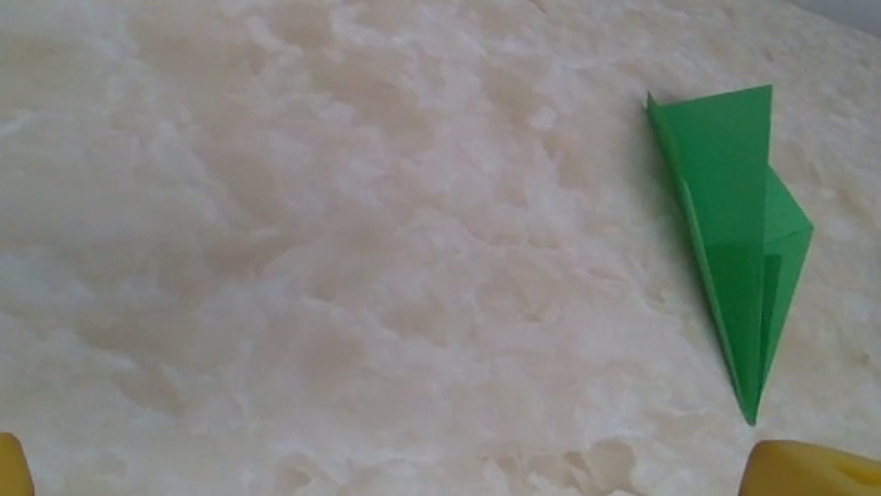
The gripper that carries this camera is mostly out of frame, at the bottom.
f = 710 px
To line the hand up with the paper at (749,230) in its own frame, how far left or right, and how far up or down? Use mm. Right by 203 millimetres, down by 109 millimetres.
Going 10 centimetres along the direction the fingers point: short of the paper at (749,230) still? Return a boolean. True
